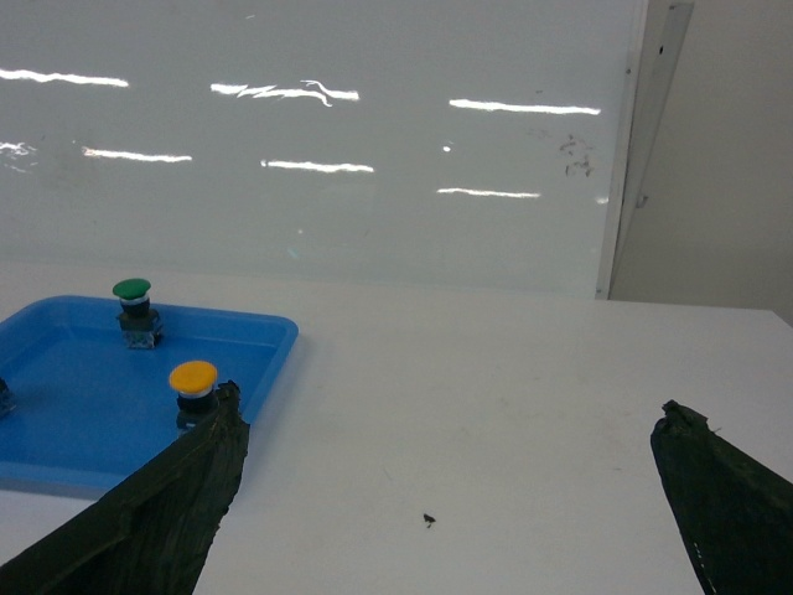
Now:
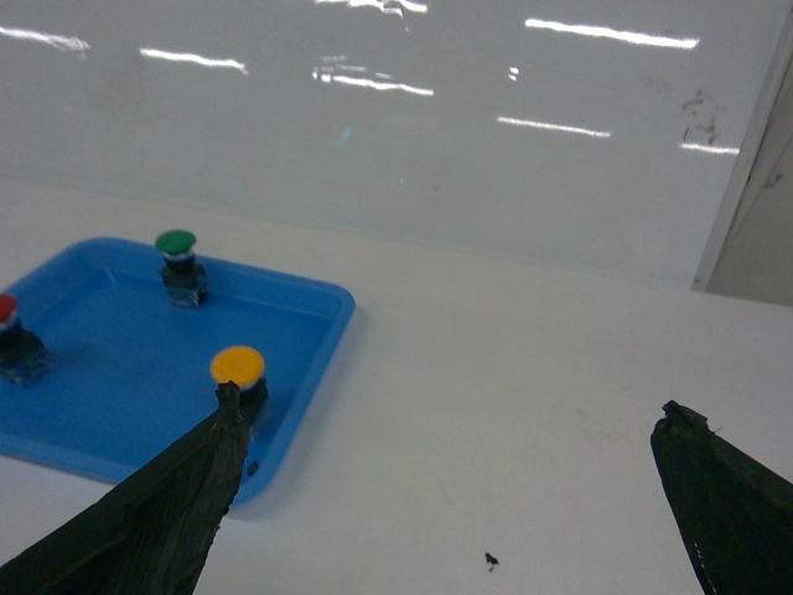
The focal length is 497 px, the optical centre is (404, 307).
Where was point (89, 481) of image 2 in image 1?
[54, 497]
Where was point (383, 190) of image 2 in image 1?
[319, 238]
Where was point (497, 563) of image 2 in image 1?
[434, 521]
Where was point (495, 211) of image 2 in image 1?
[418, 248]
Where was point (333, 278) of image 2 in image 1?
[279, 315]
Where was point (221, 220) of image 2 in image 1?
[171, 277]
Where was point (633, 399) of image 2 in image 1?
[547, 386]
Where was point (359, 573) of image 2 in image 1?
[312, 542]
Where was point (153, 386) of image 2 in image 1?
[114, 414]
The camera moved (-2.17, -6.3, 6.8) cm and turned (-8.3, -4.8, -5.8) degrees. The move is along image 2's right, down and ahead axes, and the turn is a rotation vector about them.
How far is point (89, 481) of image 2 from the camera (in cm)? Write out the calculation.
In image 1: (54, 497)
Lens distortion: small
Corrected for the turn = (54, 497) rotated by (8.3, 4.8, 5.8) degrees = (112, 380)
Shift in y = 380 - 481 = -101 px
Pixels from centre = 380 - 307 = 73 px
Depth = (focal length * move down - pixels from centre * move ahead) / shift = (497 * (-6.3) - 73 * 6.8) / (-101) = (-3131.1 - 496.4) / (-101) = -3627.5 / (-101) = 35.9 cm
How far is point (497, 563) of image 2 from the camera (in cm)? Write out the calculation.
In image 1: (434, 521)
Lens distortion: small
Corrected for the turn = (434, 521) rotated by (8.3, 4.8, 5.8) degrees = (456, 445)
Shift in y = 445 - 563 = -118 px
Pixels from centre = 445 - 307 = 138 px
Depth = (focal length * move down - pixels from centre * move ahead) / shift = (497 * (-6.3) - 138 * 6.8) / (-118) = (-3131.1 - 938.4) / (-118) = -4069.5 / (-118) = 34.5 cm
